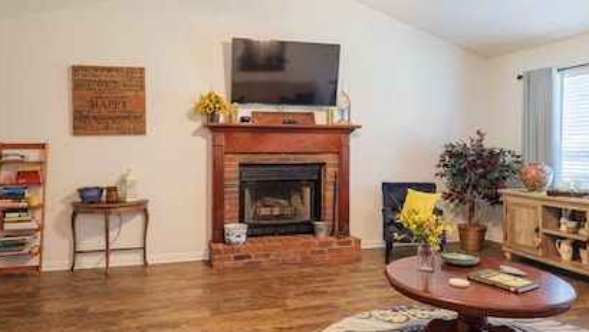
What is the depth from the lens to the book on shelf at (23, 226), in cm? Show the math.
Opposite edges: (3, 226), (39, 225)
Real size parallel to the image plane: about 34.2 cm
Apparent size = sqrt((39 - 3)^2 + (226 - 225)^2) = 36 px
Focal length: about 420 px
Depth = focal length * real size / apparent size = 420 * 34.2 / 36 = 399.0 cm
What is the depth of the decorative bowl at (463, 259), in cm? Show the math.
Opposite edges: (441, 256), (479, 262)
Real size parallel to the image plane: about 25.6 cm
Apparent size = sqrt((479 - 441)^2 + (262 - 256)^2) = 38 px
Depth = focal length * real size / apparent size = 420 * 25.6 / 38 = 282.9 cm
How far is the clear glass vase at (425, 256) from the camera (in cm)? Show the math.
Opposite edges: (426, 243), (426, 272)
Real size parallel to the image plane: about 17.9 cm
Apparent size = 272 - 243 = 29 px
Depth = focal length * real size / apparent size = 420 * 17.9 / 29 = 259.2 cm
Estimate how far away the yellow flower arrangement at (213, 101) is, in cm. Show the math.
Opposite edges: (195, 105), (227, 105)
Real size parallel to the image plane: about 34.7 cm
Apparent size = 227 - 195 = 32 px
Depth = focal length * real size / apparent size = 420 * 34.7 / 32 = 455.4 cm
